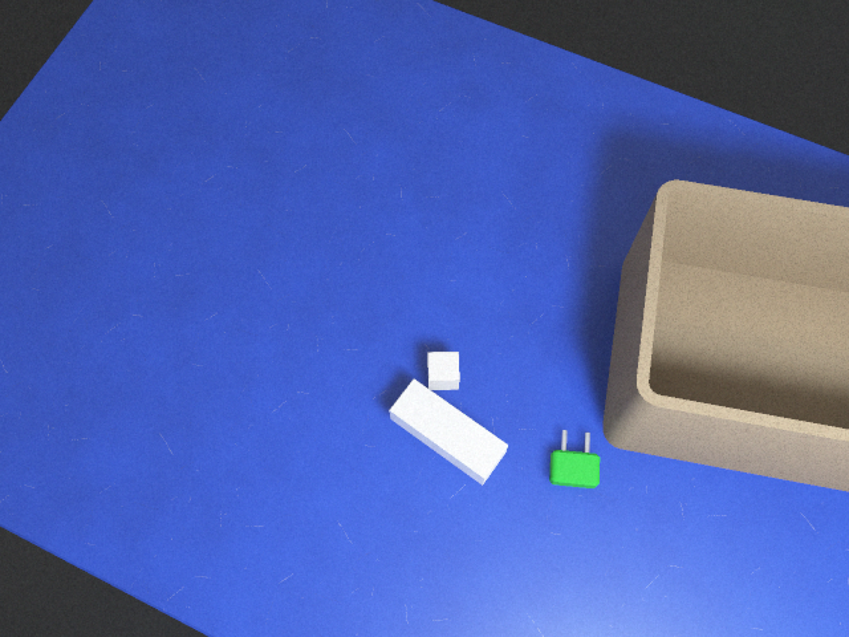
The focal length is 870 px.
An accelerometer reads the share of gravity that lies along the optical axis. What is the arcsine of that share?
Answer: roughly 68°
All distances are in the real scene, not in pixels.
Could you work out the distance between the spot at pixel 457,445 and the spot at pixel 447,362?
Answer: roughly 7.0 cm
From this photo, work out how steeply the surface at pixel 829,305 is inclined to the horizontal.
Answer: roughly 0°
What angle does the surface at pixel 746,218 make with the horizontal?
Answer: roughly 90°
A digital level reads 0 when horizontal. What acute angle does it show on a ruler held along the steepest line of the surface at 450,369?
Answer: roughly 0°
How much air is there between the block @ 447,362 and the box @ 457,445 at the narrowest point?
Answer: roughly 0.6 cm
